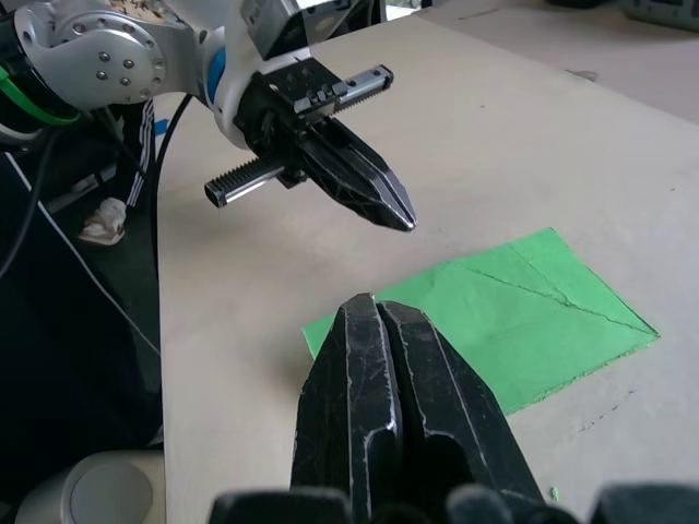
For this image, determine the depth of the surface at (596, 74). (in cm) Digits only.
37.8
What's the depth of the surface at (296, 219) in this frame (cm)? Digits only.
30.8
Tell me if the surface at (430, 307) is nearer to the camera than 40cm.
yes
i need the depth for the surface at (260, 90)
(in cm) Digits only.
21.6
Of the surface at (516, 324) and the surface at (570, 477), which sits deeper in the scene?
surface at (516, 324)
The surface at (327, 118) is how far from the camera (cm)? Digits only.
22.9
